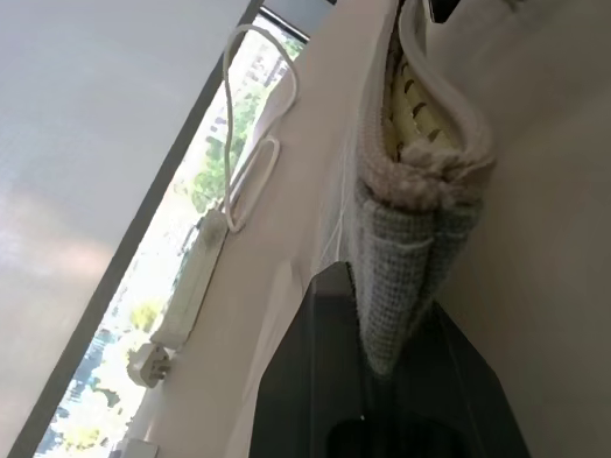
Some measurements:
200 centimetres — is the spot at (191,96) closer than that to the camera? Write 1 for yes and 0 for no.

1

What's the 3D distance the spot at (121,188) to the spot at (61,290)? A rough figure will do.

They're about 21 centimetres apart.

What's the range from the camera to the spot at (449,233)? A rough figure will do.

That's 6 centimetres.

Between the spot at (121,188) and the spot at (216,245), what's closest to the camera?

The spot at (216,245).

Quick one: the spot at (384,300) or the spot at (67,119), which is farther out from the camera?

The more distant is the spot at (67,119).

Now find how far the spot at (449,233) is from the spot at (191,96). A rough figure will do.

Somewhere around 100 centimetres.

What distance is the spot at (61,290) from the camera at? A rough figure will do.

Close to 75 centimetres.

